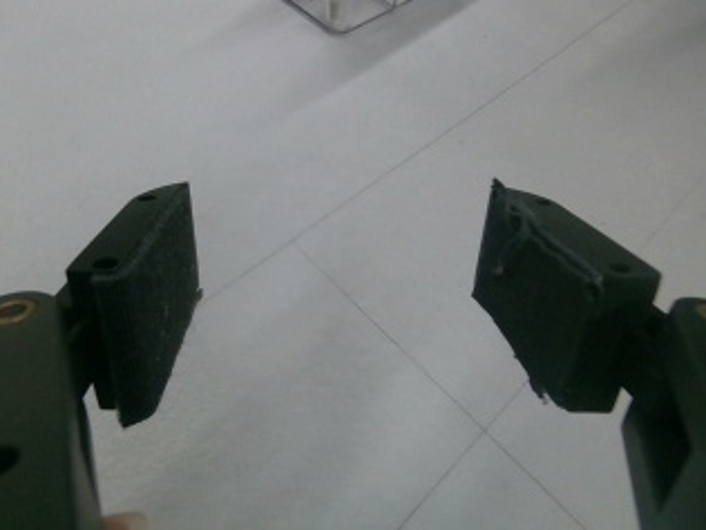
- farther of the point at (x=244, y=403) and the point at (x=698, y=139): point at (x=698, y=139)
- the point at (x=691, y=311) depth value (cm): 7.8
- measured depth of the point at (x=101, y=457) (cm): 13.2
- camera range to the point at (x=329, y=108) (cm): 22.0
- dist the point at (x=298, y=188) to the point at (x=101, y=457) (cm): 11.7
- closer to camera (the point at (x=615, y=92) vs the point at (x=298, y=188)): point at (x=298, y=188)
- Distance (the point at (x=691, y=311), the point at (x=329, y=108)) (cm): 17.3
- distance the point at (x=244, y=403) to the point at (x=698, y=139) (cm): 23.8
